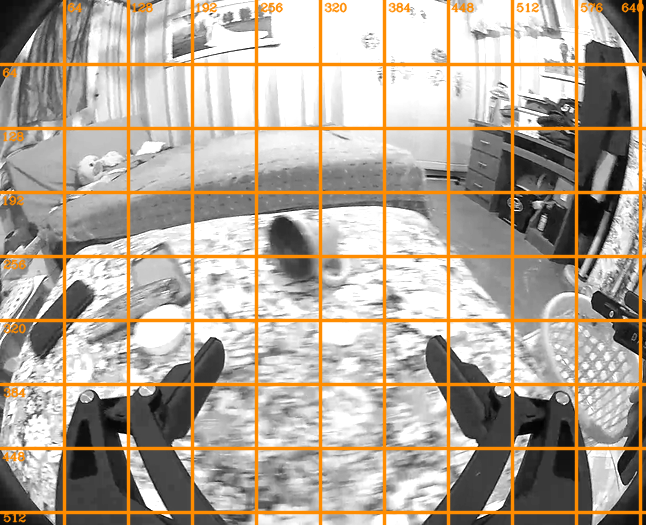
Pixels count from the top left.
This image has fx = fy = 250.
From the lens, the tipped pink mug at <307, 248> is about 26 centimeters away.
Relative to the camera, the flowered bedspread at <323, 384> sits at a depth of 19 centimeters.
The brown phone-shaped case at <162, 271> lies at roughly 30 centimeters from the camera.
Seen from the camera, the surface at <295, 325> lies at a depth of 24 centimeters.
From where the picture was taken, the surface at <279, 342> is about 22 centimeters away.
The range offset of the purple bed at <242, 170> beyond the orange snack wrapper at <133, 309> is 65 centimeters.
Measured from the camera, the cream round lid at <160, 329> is 23 centimeters away.
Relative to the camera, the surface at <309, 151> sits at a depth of 101 centimeters.
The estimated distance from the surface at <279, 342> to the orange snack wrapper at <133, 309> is 19 centimeters.
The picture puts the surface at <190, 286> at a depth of 29 centimeters.
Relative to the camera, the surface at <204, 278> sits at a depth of 30 centimeters.
